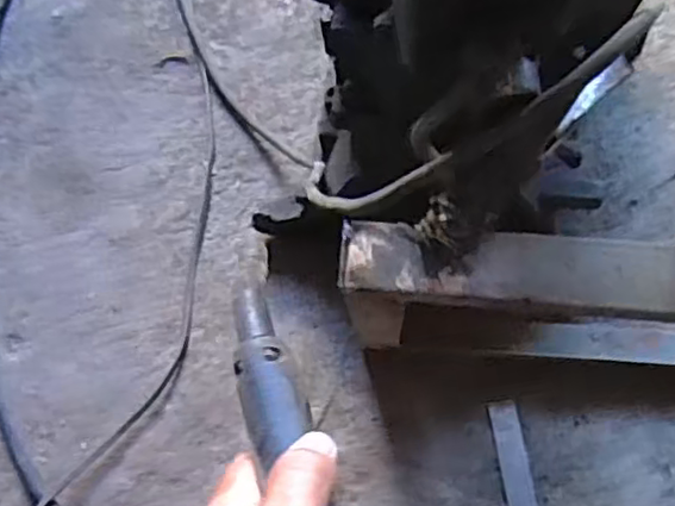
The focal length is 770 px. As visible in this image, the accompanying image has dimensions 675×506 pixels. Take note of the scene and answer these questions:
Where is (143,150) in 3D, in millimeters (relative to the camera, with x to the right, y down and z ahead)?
(-221, -114, 885)

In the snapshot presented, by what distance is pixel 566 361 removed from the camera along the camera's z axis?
0.752 m

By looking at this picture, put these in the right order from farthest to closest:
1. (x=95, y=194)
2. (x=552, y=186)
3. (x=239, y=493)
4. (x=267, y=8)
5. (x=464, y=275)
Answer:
(x=267, y=8) → (x=95, y=194) → (x=552, y=186) → (x=464, y=275) → (x=239, y=493)

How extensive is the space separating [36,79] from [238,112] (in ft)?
0.819

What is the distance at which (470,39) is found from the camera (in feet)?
1.262

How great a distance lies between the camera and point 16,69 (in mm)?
931

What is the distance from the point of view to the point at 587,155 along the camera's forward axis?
2.808ft

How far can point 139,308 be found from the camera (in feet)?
2.635

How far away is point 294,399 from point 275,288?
0.462 m

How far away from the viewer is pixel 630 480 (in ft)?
2.337

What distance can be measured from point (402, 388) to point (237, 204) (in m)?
0.280

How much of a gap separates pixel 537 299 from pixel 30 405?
55.5cm

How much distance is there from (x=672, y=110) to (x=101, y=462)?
2.359 feet

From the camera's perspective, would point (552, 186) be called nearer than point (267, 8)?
Yes

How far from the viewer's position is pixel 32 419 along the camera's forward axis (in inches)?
29.55

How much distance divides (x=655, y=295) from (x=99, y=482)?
54.9 cm

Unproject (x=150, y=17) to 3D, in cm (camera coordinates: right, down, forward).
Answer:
(-22.4, -27.9, 95.0)

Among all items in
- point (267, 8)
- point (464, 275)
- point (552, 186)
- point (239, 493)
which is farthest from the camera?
point (267, 8)

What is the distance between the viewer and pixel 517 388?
74.5cm

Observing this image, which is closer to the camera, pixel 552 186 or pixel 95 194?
pixel 552 186

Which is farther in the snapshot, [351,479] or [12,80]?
[12,80]

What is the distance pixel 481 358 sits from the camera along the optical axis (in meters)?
0.751

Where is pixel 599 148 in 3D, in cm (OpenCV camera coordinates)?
(28.6, -11.2, 86.0)
